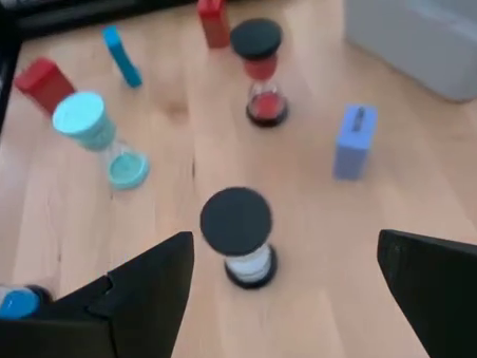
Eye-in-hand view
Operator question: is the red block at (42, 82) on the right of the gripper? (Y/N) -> N
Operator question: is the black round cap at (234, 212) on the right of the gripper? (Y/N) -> N
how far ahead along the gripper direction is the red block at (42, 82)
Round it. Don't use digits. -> Thirty centimetres
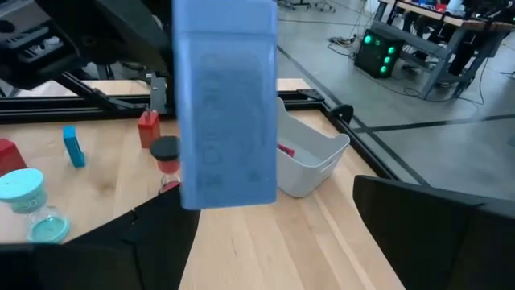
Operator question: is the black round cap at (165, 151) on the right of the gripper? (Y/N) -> N
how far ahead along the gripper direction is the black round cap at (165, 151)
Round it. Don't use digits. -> Twenty-three centimetres
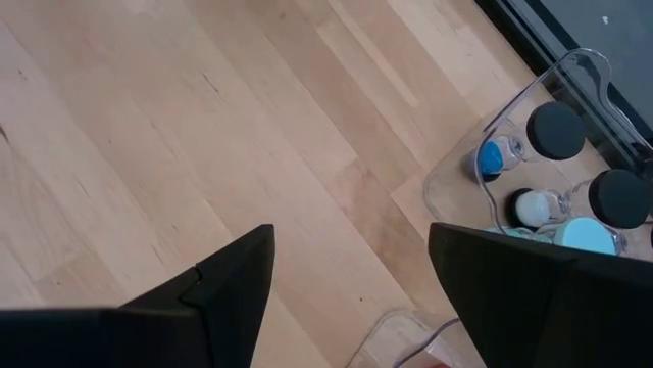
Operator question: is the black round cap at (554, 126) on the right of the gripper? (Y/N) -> Y
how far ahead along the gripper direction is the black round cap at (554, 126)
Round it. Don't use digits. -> Sixteen centimetres
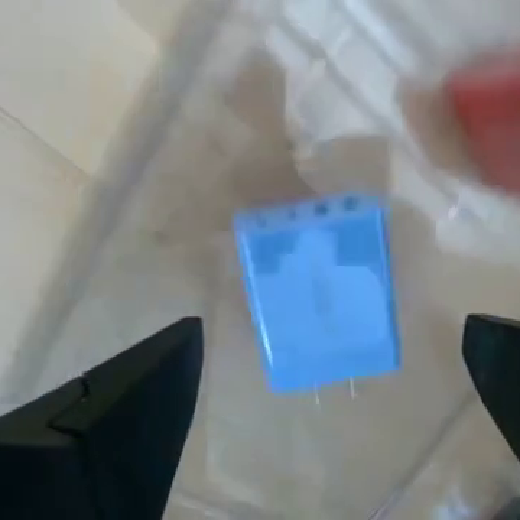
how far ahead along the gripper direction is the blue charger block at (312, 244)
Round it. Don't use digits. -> Three centimetres
